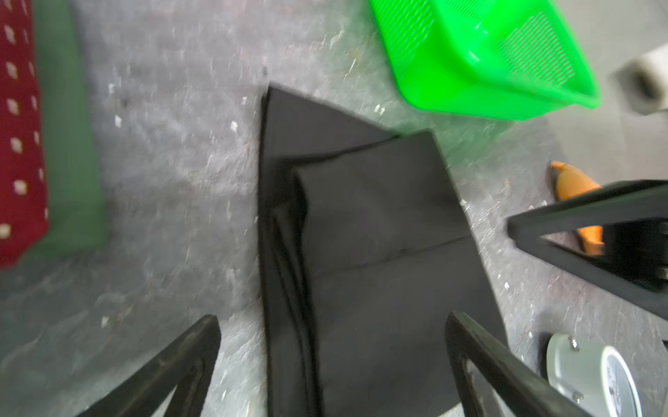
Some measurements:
To bring the tool in line with the black cloth at x=370, y=261, nudge it right.
Looking down the gripper's axis, the fingertips are behind the black cloth at x=370, y=261 by 0.081 m.
